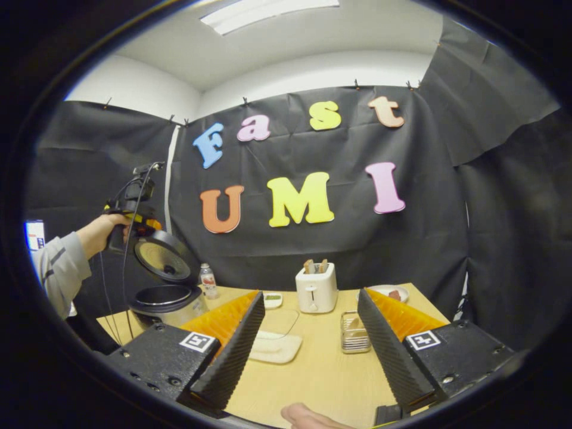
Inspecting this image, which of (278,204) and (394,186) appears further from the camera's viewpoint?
(278,204)

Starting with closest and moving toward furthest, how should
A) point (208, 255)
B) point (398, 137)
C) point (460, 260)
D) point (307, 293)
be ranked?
point (307, 293)
point (460, 260)
point (398, 137)
point (208, 255)

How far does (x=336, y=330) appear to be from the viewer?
0.441 meters

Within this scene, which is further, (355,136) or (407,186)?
(355,136)

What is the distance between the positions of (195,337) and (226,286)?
3.663 ft

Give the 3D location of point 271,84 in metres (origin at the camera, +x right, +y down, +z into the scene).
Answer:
(-0.204, -1.570, 1.587)

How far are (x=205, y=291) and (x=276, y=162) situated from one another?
866 mm

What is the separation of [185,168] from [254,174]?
0.564 m

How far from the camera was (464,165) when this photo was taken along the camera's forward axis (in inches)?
24.57

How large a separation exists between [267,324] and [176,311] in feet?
0.997

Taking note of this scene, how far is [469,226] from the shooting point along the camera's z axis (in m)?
0.645

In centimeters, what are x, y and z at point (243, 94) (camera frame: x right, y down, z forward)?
(-50.8, -150.0, 168.9)

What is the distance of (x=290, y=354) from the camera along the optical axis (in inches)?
13.42

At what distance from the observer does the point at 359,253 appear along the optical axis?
882 millimetres

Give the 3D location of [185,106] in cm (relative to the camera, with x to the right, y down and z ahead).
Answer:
(-128.9, -149.0, 175.0)

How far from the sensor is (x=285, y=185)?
1.053 meters

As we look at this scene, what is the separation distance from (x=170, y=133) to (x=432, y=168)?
183.3 centimetres

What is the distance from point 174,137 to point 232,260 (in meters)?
1.184

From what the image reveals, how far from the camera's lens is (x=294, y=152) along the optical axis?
3.454ft

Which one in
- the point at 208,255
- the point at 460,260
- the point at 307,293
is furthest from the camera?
the point at 208,255

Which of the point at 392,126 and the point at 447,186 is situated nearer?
the point at 447,186

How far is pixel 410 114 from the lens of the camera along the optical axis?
2.704ft

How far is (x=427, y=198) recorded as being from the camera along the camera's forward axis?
2.570 ft
